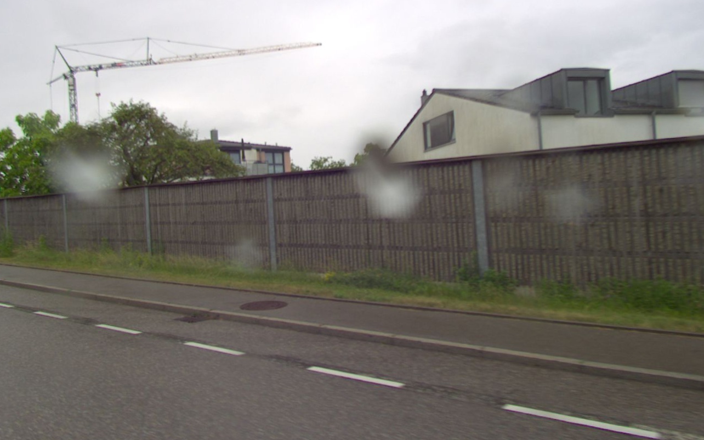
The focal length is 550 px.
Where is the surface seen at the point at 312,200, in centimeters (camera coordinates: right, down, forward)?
(-86, -41, 1178)

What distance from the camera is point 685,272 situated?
8010mm

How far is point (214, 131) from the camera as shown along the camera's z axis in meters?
46.7

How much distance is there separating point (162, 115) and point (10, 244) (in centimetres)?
740

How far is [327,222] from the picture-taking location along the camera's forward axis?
11.5 m

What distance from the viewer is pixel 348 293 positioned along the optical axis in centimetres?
958

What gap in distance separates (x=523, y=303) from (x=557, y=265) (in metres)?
0.83

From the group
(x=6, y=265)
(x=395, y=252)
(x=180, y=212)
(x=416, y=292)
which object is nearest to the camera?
(x=416, y=292)

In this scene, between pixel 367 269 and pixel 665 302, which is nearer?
pixel 665 302

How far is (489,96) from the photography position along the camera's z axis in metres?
22.4

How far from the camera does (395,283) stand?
32.6ft

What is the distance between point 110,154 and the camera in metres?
18.8

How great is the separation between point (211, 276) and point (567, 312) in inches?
304

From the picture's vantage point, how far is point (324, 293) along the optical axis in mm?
9704

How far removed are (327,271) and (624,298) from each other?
547 centimetres

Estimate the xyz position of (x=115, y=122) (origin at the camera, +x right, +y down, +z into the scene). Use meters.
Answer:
(-8.92, -3.59, 19.88)

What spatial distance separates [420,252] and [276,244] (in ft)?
12.0

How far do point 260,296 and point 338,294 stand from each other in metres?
1.45

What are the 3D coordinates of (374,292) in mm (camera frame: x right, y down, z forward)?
(381, 1258, 9880)

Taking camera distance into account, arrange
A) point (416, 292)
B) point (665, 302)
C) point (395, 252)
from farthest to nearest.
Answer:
1. point (395, 252)
2. point (416, 292)
3. point (665, 302)

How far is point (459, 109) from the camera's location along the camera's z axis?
72.3ft

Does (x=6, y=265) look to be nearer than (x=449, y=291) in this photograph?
No

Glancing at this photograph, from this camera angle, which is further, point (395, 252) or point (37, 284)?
point (37, 284)
